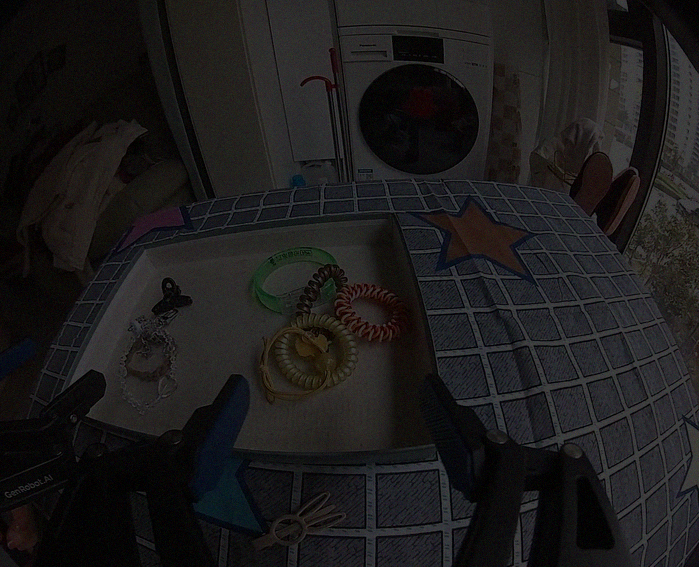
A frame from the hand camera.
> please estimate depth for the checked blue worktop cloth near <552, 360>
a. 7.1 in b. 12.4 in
a.
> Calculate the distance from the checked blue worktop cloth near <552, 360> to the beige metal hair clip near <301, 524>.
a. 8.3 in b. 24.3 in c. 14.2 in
a.
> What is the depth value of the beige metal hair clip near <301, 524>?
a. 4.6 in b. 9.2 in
a.
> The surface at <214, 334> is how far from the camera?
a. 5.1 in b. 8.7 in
b.
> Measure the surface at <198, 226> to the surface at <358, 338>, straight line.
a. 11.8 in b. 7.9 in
a.
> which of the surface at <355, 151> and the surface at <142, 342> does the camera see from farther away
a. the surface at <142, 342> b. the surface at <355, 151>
b.
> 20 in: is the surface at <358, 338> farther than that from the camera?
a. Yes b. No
b.
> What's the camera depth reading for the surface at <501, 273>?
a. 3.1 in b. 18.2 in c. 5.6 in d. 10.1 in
d.
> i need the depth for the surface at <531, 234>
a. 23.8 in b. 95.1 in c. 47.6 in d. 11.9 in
d.
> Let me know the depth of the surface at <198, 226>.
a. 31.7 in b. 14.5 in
b.
